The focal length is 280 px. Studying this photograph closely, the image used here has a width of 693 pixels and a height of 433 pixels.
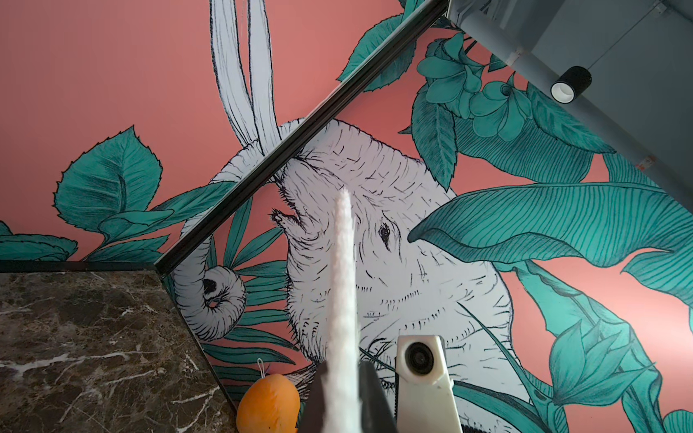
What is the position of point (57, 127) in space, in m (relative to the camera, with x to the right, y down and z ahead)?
(-0.386, -0.111, 0.371)

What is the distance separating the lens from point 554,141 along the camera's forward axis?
603mm

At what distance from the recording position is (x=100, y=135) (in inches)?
16.27

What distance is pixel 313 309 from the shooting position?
650mm

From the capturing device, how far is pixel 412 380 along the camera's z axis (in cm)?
21.3

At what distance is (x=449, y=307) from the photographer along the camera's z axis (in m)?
0.59

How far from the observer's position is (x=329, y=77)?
0.66 m

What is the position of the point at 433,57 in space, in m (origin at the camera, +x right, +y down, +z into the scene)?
(0.218, -0.370, 0.693)

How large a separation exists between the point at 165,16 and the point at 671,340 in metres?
0.97

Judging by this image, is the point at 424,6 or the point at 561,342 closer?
the point at 561,342

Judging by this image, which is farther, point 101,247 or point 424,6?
point 424,6

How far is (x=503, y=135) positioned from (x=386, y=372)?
0.56 m

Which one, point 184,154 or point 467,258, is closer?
point 184,154

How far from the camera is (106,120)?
1.330 ft

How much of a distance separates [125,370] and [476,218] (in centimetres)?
70.5

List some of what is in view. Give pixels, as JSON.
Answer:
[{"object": "pale green brush", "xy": [342, 299]}]

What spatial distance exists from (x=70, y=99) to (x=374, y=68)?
1.919ft

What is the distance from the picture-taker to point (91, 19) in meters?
0.32
